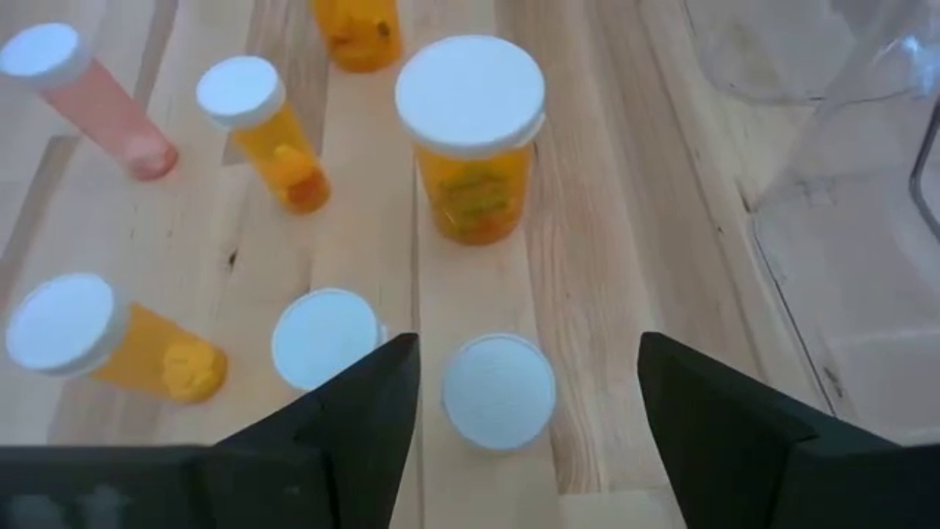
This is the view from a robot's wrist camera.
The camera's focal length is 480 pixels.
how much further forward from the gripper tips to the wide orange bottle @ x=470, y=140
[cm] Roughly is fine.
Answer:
Approximately 4 cm.
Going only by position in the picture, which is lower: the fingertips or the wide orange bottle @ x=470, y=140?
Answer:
The fingertips.
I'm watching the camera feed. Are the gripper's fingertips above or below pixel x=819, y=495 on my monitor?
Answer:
Above.
